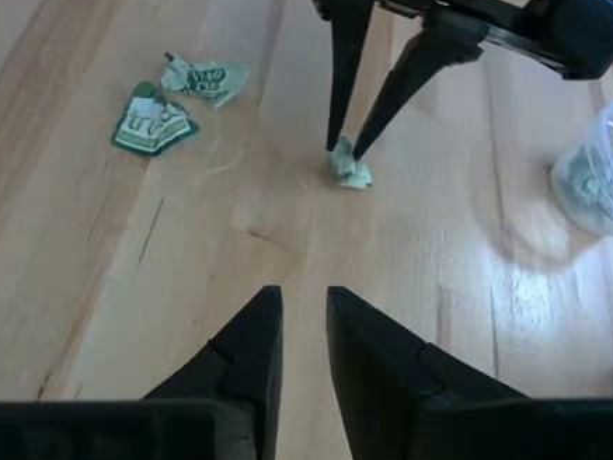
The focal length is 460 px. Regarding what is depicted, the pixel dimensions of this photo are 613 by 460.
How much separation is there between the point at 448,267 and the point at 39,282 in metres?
0.223

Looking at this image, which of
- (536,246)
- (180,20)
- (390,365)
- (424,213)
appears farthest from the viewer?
(536,246)

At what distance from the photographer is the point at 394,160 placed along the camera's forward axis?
0.300m

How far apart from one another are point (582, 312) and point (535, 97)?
0.196 meters

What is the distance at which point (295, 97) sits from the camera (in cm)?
27.7

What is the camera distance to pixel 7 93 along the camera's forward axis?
0.192m

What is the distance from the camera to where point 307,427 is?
20.4cm

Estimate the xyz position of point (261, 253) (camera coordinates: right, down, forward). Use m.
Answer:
(-0.023, 0.011, 0.226)

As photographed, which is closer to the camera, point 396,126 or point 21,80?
point 21,80

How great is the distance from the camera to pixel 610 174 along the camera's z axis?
329 mm

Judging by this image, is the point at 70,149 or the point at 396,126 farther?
the point at 396,126

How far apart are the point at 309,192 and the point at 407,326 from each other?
0.091 meters

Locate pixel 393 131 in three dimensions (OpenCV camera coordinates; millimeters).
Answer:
(57, -66, 310)

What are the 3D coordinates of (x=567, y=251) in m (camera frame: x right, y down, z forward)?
(0.193, 0.016, 0.354)

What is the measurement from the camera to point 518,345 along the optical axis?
0.291m

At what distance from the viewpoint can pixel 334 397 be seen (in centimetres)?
21.6

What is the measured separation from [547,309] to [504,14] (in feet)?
0.641

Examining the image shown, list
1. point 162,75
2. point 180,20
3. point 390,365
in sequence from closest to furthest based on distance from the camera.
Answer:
1. point 390,365
2. point 162,75
3. point 180,20

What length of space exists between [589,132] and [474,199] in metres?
0.110

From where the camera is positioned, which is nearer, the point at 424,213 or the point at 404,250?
the point at 404,250

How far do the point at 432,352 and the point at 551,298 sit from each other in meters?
0.293

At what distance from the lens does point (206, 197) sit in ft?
0.730

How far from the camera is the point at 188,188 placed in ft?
0.720
